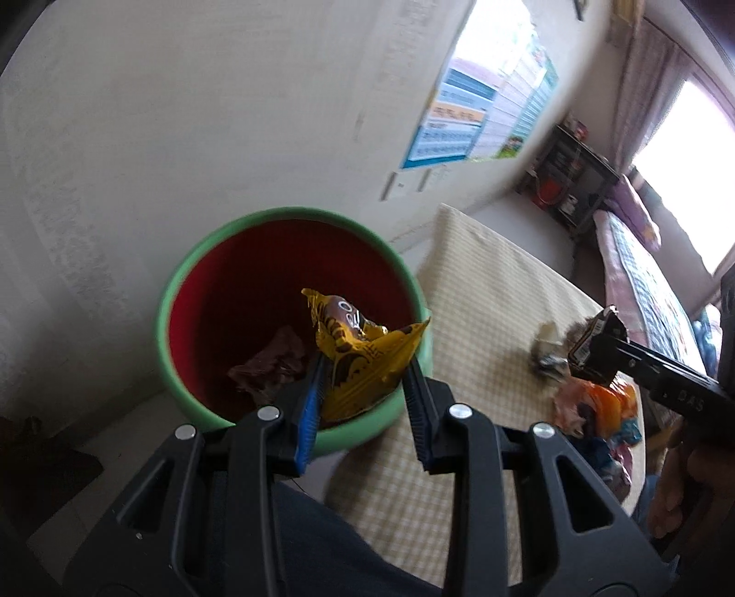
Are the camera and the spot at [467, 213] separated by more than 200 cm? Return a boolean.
False
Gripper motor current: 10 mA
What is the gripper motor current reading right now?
The gripper motor current is 10 mA.
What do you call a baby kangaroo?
A joey
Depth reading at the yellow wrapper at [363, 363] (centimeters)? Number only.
11.0
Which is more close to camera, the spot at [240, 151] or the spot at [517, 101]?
spot at [240, 151]
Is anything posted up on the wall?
Yes, there are printed posters on the wall.
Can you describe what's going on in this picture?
A dark gripper is in front of a round bin with a green rim and a red inside, with a crumpled yellow wrapper near its jaws. Beside the bin is a table with a checkered surface and a pile of crumpled wrappers, and another gripper is visible on the right. A bed and a bright window are in the background.
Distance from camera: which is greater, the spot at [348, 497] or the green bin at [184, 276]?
green bin at [184, 276]
